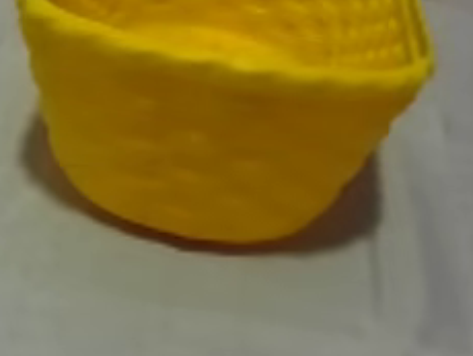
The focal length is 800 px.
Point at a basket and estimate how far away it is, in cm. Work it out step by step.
Pixel: (231, 151)
Endpoints: (31, 74), (432, 74)
Size in the image = 432 - 31 = 401 px
True size: about 16.9 cm
Distance from the camera = focal length * true size / size in the image = 800 * 16.9 / 401 = 33.7 cm
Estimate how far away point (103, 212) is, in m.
0.377
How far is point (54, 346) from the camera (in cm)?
32.0
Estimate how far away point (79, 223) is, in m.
0.369
